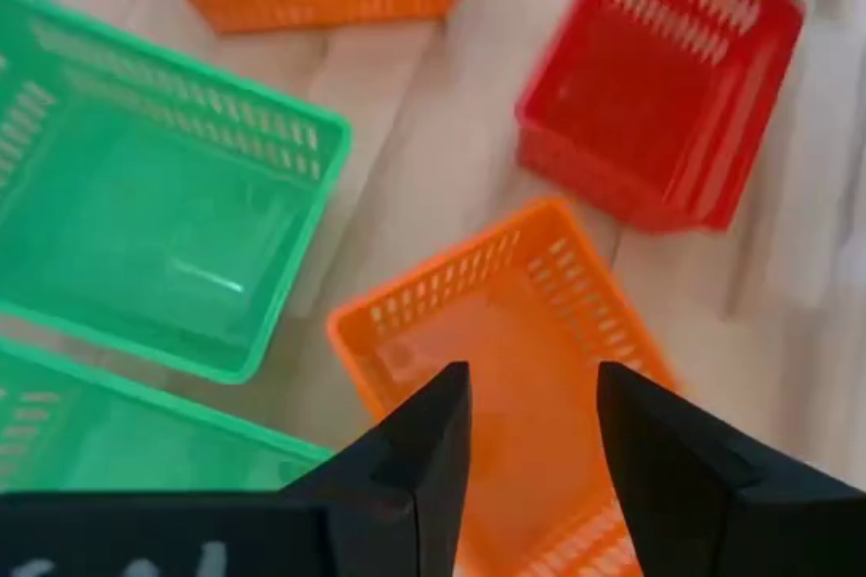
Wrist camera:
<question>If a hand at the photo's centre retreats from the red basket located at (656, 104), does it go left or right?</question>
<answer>left</answer>
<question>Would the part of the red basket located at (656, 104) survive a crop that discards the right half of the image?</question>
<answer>no</answer>
